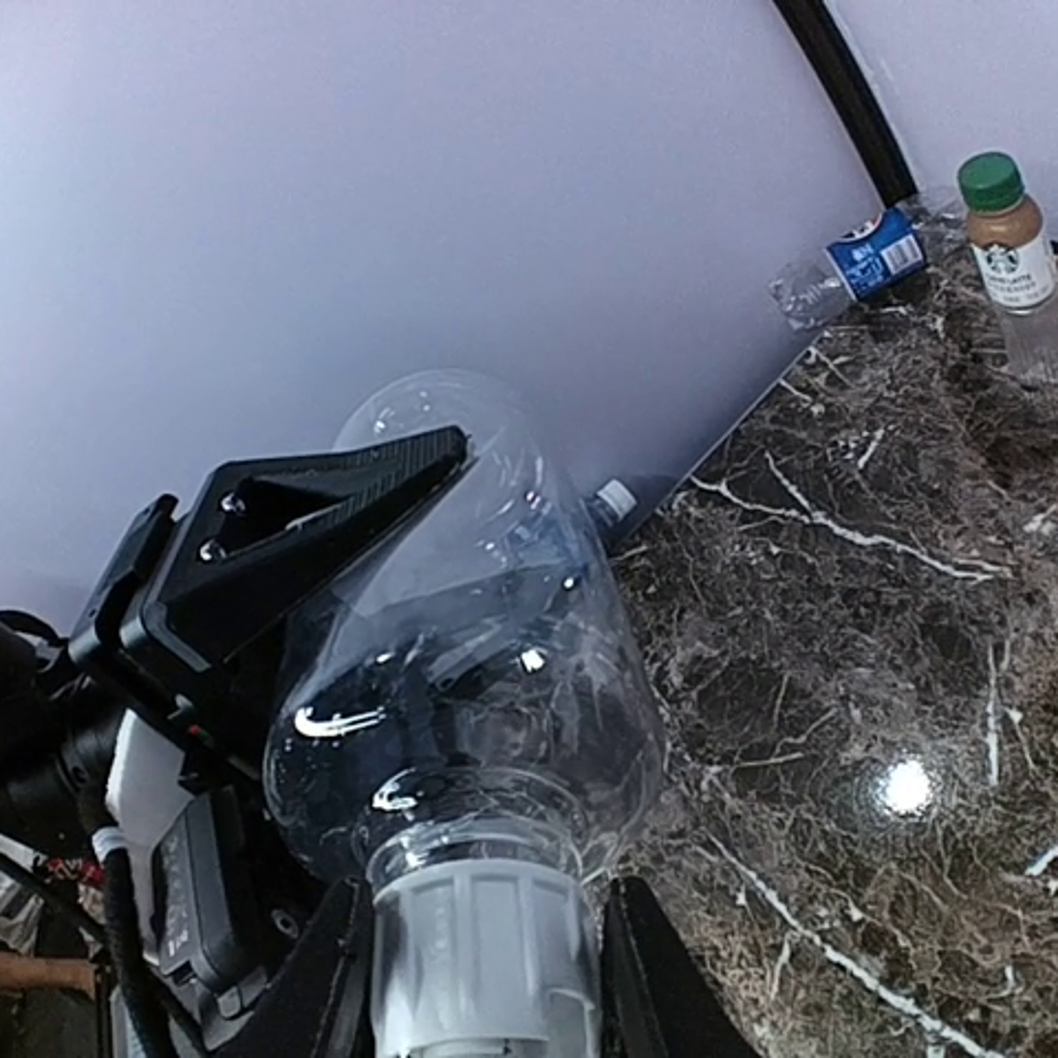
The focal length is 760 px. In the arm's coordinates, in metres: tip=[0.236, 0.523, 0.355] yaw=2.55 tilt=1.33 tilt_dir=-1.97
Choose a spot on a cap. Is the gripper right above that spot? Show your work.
Cap: at (477, 929)
Going straight down, the gripper lands at: (491, 913)
Offset right in the picture ≈ 0.008 m
Offset up in the picture ≈ -0.007 m
Picture right, in the arm's axes = (cos(yaw), sin(yaw)) = (cos(2.55), sin(2.55)) = (-0.830, 0.558)
Picture up, in the arm's axes = (-sin(yaw), cos(yaw)) = (-0.558, -0.830)
Move = offset right × picture right + offset up × picture up = 0.008 × (-0.830, 0.558) + (-0.007) × (-0.558, -0.830) = (-0.003, 0.010) m
New position = tip + move = (0.236, 0.523) + (-0.003, 0.010) = (0.233, 0.533) m
Distance to move = √((-0.003)² + 0.010²) = 0.010 m
Lined up (within 0.02 m)? 0.010 < 0.02, so yes
